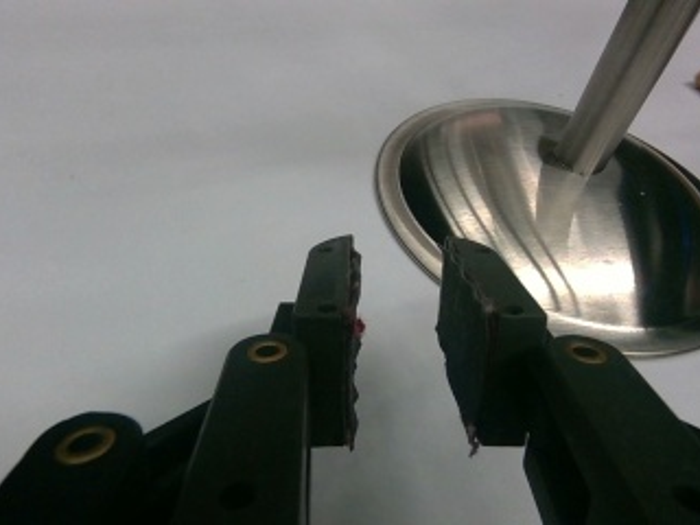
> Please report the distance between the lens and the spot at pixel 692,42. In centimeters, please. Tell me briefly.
Roughly 32.7 centimeters.
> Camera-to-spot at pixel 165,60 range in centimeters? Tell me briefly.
About 23.8 centimeters.
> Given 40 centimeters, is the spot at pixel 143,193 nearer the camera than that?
Yes.
